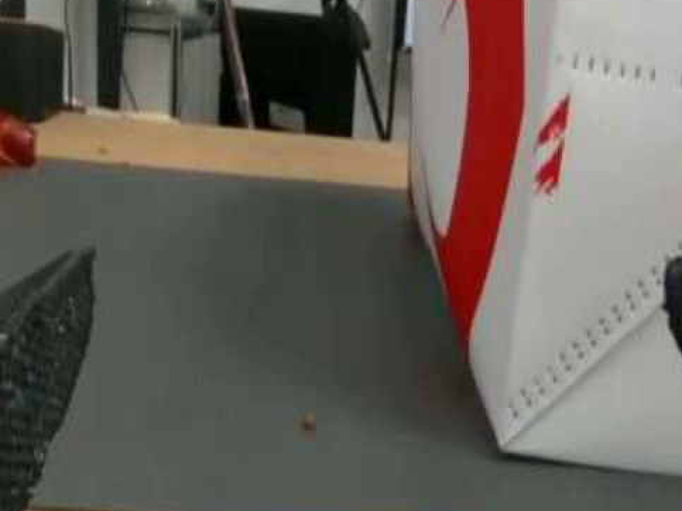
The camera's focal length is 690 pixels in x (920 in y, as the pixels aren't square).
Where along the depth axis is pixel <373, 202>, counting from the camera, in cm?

Roughly 48.8 cm from the viewpoint.

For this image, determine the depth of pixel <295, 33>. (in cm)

Roughly 245.1 cm from the viewpoint.

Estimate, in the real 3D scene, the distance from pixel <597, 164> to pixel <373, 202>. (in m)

My estimate is 0.313 m.

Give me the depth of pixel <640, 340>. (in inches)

Its depth is about 7.3 in.

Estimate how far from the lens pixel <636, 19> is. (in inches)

Around 6.8 in.

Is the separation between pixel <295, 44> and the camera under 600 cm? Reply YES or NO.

YES

